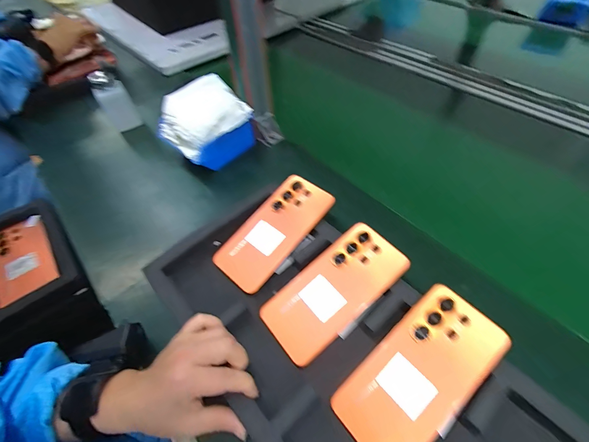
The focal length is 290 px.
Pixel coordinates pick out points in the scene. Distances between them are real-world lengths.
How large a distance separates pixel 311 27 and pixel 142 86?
0.579 m

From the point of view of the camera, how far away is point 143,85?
30.63 inches

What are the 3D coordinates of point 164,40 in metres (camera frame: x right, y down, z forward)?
(-0.416, -0.577, 0.916)

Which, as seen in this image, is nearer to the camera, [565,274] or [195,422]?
[195,422]

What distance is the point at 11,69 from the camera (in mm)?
639

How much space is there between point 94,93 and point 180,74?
26.8cm

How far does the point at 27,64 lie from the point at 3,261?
1.574 feet

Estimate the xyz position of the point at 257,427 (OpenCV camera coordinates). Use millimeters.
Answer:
(-33, 186, 259)

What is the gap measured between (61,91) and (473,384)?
104.4cm

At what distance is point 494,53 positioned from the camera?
1.033 m

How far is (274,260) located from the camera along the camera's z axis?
1.181 feet

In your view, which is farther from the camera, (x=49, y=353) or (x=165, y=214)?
(x=165, y=214)

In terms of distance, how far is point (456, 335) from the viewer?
0.281 m

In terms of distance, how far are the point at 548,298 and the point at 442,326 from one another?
0.474 meters

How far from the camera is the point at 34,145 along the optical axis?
2.463ft

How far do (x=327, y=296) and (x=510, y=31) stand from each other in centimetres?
119.6

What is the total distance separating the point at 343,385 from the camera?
28.1cm

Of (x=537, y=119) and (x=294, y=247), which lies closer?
(x=294, y=247)

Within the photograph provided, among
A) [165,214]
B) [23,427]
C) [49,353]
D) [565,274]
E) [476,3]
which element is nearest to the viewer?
[23,427]

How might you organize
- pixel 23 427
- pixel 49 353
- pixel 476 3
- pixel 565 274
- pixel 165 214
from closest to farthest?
pixel 23 427 → pixel 49 353 → pixel 165 214 → pixel 565 274 → pixel 476 3

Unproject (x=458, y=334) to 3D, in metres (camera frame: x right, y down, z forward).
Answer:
(0.160, 0.111, 0.282)

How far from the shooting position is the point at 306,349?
305 millimetres

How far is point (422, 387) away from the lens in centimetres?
26.9
